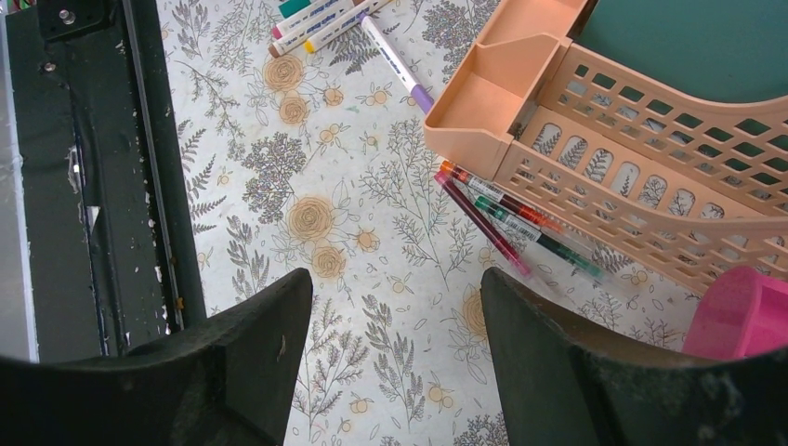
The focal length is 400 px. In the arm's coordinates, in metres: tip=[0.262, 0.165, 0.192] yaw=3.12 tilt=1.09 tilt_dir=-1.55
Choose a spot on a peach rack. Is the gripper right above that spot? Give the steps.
Peach rack: at (661, 177)
Going straight down, the gripper lands at: (419, 296)
Offset right in the picture ≈ 0.201 m
Offset up in the picture ≈ 0.094 m
Picture right, in the arm's axes = (cos(yaw), sin(yaw)) = (cos(3.12), sin(3.12)) = (-1.000, 0.022)
Picture up, in the arm's axes = (-sin(yaw), cos(yaw)) = (-0.022, -1.000)
Move = offset right * picture right + offset up * picture up = 0.201 * (-1.000, 0.022) + 0.094 * (-0.022, -1.000) = (-0.203, -0.090) m
New position = tip + move = (0.262, 0.165) + (-0.203, -0.090) = (0.059, 0.075) m
Length of the move = sqrt((-0.203)^2 + (-0.090)^2) = 0.222 m
Lined up (within 0.02 m)? 0.222 >= 0.02, so no
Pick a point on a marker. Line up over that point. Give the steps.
Marker: at (417, 90)
Going straight down, the gripper lands at: (419, 296)
Offset right in the picture ≈ 0.003 m
Offset up in the picture ≈ 0.179 m
Picture right, in the arm's axes = (cos(yaw), sin(yaw)) = (cos(3.12), sin(3.12)) = (-1.000, 0.022)
Picture up, in the arm's axes = (-sin(yaw), cos(yaw)) = (-0.022, -1.000)
Move = offset right * picture right + offset up * picture up = 0.003 * (-1.000, 0.022) + 0.179 * (-0.022, -1.000) = (-0.007, -0.179) m
New position = tip + move = (0.262, 0.165) + (-0.007, -0.179) = (0.255, -0.014) m
Length of the move = sqrt((-0.007)^2 + (-0.179)^2) = 0.179 m
Lined up to begin with (within 0.02 m)? 0.179 >= 0.02, so no
